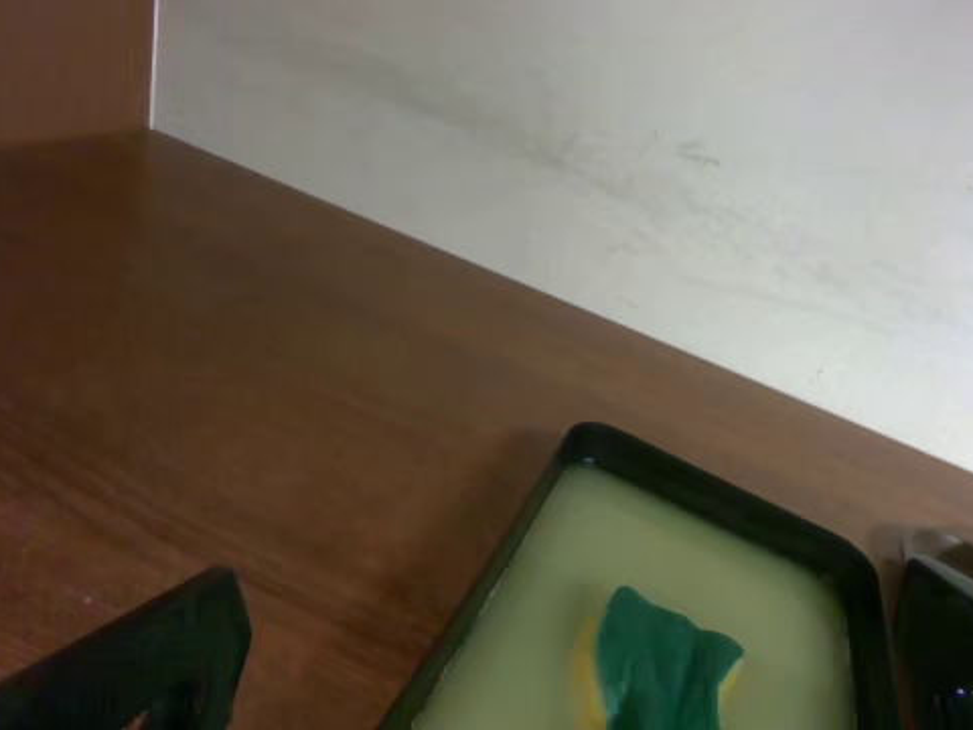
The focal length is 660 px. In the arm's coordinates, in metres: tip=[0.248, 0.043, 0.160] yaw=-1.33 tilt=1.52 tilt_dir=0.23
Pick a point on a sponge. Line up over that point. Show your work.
Sponge: pixel (657, 666)
Spot straight below the gripper: below the image
Offset right in the image: about 0.096 m
Offset up in the image: about 0.127 m
Image right, in the arm's axes = (cos(yaw), sin(yaw)) = (cos(-1.33), sin(-1.33)) = (0.238, -0.971)
Image up, in the arm's axes = (-sin(yaw), cos(yaw)) = (0.971, 0.238)
Move = offset right * image right + offset up * image up = 0.096 * (0.238, -0.971) + 0.127 * (0.971, 0.238) = (0.146, -0.063) m
Goal = tip + move = (0.248, 0.043) + (0.146, -0.063) = (0.394, -0.020) m
Length of the move = sqrt(0.146^2 + (-0.063)^2) = 0.159 m
Already lined up (within 0.02 m)? 0.159 >= 0.02, so no
